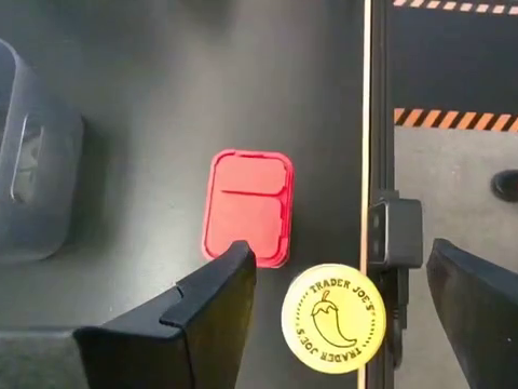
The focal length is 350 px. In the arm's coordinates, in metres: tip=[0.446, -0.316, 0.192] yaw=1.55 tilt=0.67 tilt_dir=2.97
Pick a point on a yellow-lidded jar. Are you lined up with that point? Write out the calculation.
Yellow-lidded jar: pixel (334, 318)
Going straight down, the gripper lands at: (317, 276)
Offset right in the image ≈ 0.007 m
Offset up in the image ≈ -0.018 m
Image right, in the arm's axes = (cos(yaw), sin(yaw)) = (cos(1.55), sin(1.55)) = (0.021, 1.000)
Image up, in the arm's axes = (-sin(yaw), cos(yaw)) = (-1.000, 0.021)
Move = offset right * image right + offset up * image up = 0.007 * (0.021, 1.000) + (-0.018) * (-1.000, 0.021) = (0.018, 0.007) m
Target = tip + move = (0.446, -0.316) + (0.018, 0.007) = (0.464, -0.309) m
Length of the move = sqrt(0.018^2 + 0.007^2) = 0.019 m
Lined up (within 0.02 m)? 0.019 < 0.02, so yes
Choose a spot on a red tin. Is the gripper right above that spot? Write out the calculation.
Red tin: pixel (248, 205)
Going straight down, the gripper lands at: (317, 276)
Offset right in the image ≈ -0.034 m
Offset up in the image ≈ 0.040 m
Image right, in the arm's axes = (cos(yaw), sin(yaw)) = (cos(1.55), sin(1.55)) = (0.021, 1.000)
Image up, in the arm's axes = (-sin(yaw), cos(yaw)) = (-1.000, 0.021)
Move = offset right * image right + offset up * image up = -0.034 * (0.021, 1.000) + 0.040 * (-1.000, 0.021) = (-0.041, -0.033) m
Target = tip + move = (0.446, -0.316) + (-0.041, -0.033) = (0.405, -0.349) m
Length of the move = sqrt((-0.041)^2 + (-0.033)^2) = 0.053 m
Lined up (within 0.02 m)? 0.053 >= 0.02, so no
